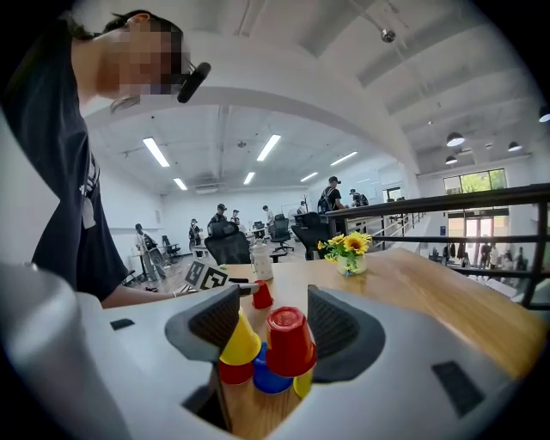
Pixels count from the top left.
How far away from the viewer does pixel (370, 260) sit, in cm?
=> ~53.5 cm
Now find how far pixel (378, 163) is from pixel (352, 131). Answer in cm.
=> ~367.0 cm
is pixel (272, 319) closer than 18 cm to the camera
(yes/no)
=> yes
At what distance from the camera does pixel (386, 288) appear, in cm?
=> ~31.4 cm
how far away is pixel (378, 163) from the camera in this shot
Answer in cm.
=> ~383.3 cm
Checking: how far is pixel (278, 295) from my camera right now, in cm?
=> ~43.6 cm
